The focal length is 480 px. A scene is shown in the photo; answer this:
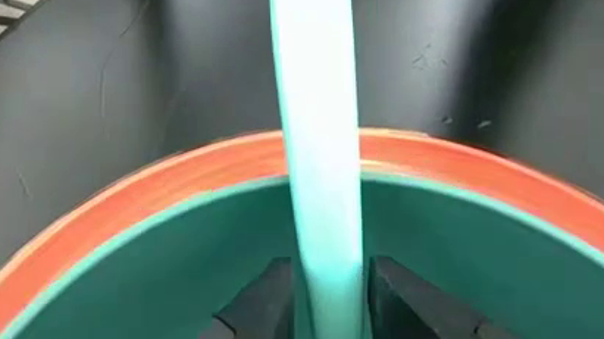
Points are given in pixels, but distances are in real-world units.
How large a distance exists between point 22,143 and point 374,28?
0.217 metres

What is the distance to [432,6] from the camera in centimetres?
33.2

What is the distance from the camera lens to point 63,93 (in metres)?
0.263

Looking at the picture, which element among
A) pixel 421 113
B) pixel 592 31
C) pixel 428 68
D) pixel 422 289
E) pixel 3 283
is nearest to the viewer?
pixel 422 289

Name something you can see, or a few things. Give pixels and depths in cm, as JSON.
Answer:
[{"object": "teal-handled utensil", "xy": [316, 148], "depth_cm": 9.4}]

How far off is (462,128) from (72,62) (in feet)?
0.743

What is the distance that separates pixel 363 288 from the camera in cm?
10.3

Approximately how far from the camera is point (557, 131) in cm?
24.6

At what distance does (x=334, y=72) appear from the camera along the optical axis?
93 millimetres

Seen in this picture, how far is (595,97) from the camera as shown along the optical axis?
26.4 cm

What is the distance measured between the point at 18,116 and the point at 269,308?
233 mm

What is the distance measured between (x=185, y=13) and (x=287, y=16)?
25.5cm

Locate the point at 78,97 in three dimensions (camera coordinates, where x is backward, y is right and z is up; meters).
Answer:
(-0.260, -0.124, 0.040)

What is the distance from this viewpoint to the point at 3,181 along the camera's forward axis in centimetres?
21.8

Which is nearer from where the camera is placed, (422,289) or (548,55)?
(422,289)

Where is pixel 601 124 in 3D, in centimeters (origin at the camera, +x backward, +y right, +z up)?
(-25.0, 15.4, 2.3)

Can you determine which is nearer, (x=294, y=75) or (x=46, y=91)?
(x=294, y=75)

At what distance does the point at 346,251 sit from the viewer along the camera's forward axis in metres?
0.097
